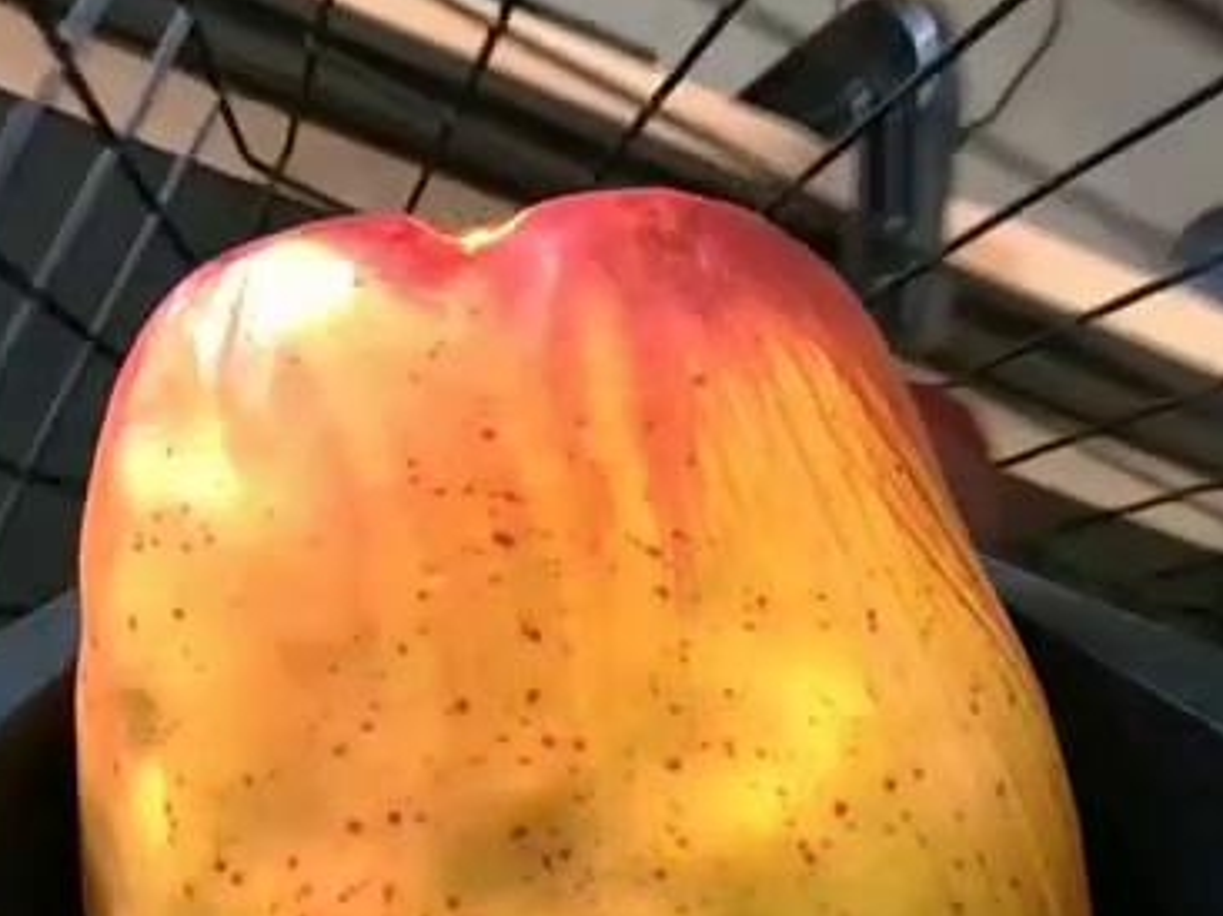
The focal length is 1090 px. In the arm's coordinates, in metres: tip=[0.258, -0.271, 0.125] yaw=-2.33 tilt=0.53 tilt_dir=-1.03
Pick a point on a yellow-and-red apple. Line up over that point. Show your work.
Yellow-and-red apple: pixel (556, 636)
Where the gripper would land: (588, 623)
Gap right in the picture ≈ -0.013 m
Gap up in the picture ≈ 0.000 m
Picture right, in the arm's axes = (cos(yaw), sin(yaw)) = (cos(-2.33), sin(-2.33)) = (-0.688, -0.725)
Picture up, in the arm's axes = (-sin(yaw), cos(yaw)) = (0.725, -0.688)
Move = gap right × picture right + gap up × picture up = -0.013 × (-0.688, -0.725) + 0.000 × (0.725, -0.688) = (0.009, 0.009) m
Goal = tip + move = (0.258, -0.271) + (0.009, 0.009) = (0.267, -0.262) m
Distance to move = √(0.009² + 0.009²) = 0.013 m
Lined up before moving (within 0.02 m)? 0.013 < 0.02, so yes
